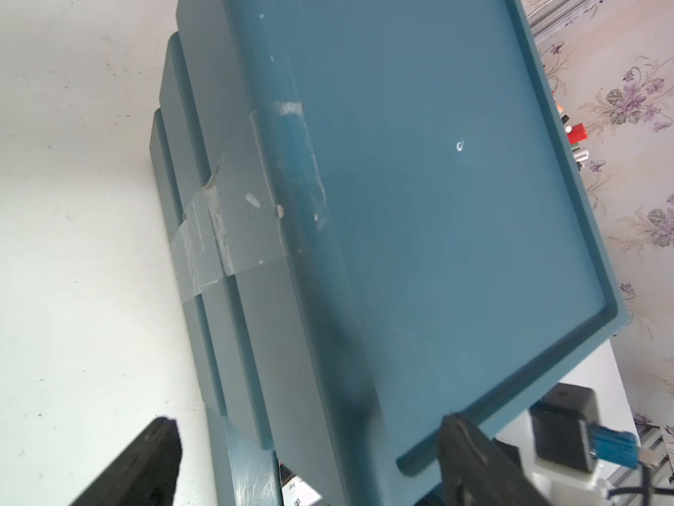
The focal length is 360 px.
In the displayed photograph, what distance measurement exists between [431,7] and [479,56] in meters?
0.036

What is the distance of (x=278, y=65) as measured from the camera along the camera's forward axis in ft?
0.380

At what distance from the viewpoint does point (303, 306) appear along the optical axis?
0.112 metres

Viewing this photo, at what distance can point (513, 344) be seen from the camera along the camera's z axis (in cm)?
16.1

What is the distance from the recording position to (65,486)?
0.783 ft

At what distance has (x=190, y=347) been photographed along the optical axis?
292 millimetres

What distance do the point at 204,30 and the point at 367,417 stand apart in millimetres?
147

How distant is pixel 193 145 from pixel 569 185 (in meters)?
0.209

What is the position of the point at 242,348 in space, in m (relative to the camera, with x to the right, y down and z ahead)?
(-0.046, 0.042, 0.171)

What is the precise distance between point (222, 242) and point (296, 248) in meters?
0.068

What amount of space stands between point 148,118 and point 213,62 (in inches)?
8.22

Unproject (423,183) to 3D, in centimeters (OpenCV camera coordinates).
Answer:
(3.5, -2.7, 14.9)

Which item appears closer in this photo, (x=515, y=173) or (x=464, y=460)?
(x=464, y=460)

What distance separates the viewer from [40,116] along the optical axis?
0.846ft

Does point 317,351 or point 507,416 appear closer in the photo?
point 317,351

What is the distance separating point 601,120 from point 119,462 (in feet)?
2.906

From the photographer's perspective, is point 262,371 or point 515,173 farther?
point 515,173

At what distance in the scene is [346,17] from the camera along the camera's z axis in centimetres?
14.0

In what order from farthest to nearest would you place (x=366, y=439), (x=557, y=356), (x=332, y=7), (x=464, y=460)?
(x=557, y=356)
(x=332, y=7)
(x=366, y=439)
(x=464, y=460)

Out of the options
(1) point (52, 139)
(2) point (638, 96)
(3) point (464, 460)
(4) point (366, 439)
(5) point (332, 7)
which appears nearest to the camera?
(3) point (464, 460)

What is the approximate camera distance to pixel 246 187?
0.426 feet

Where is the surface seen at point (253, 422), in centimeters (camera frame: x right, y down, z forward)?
(-4.1, 7.5, 17.4)

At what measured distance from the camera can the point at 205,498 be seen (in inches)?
11.12
